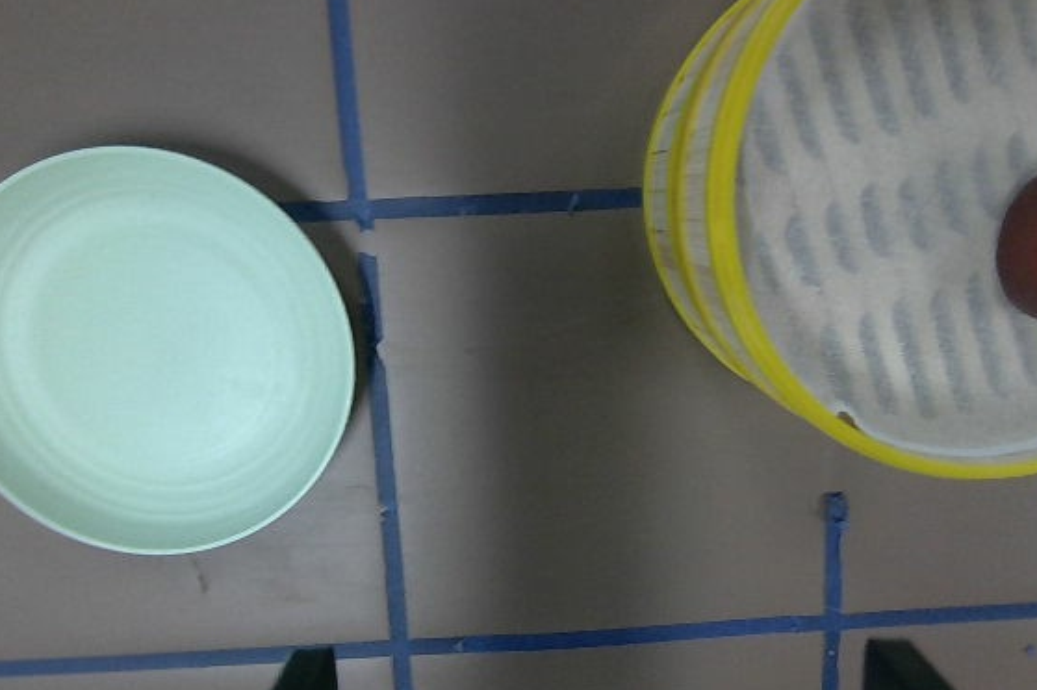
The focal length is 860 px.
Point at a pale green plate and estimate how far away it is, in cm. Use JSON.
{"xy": [141, 345], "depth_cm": 43.5}
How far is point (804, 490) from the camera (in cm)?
47.0
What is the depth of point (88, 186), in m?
0.41
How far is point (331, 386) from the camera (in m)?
0.43
